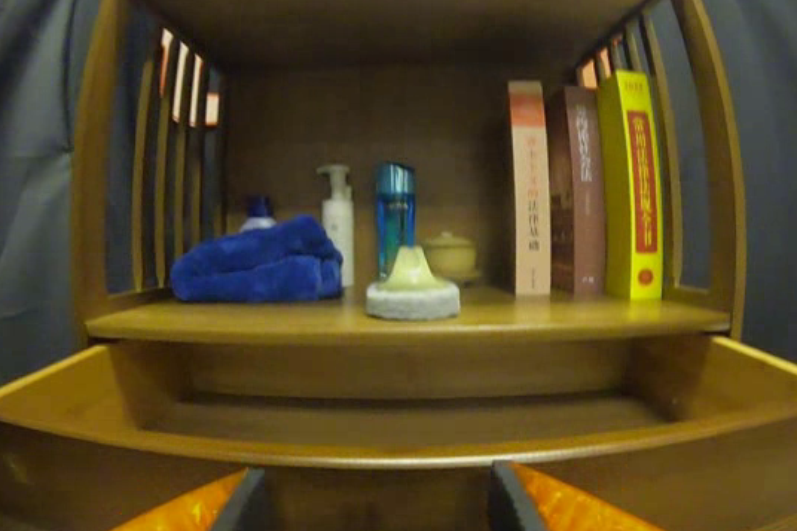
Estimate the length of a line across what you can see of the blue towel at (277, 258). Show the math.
Actual size ≈ 18.2 cm
Edges: (179, 258), (341, 258)
Size in pixels = 341 - 179 = 162 px
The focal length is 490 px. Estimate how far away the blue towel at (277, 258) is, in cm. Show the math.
Distance = focal length × actual size / size in pixels = 490 × 18.2 / 162 = 55.0 cm
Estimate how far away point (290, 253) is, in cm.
51.9
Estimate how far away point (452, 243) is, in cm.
63.0
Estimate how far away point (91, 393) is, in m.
0.34
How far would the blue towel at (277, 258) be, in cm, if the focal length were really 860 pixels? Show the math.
Distance = focal length × actual size / size in pixels = 860 × 18.2 / 162 = 96.6 cm
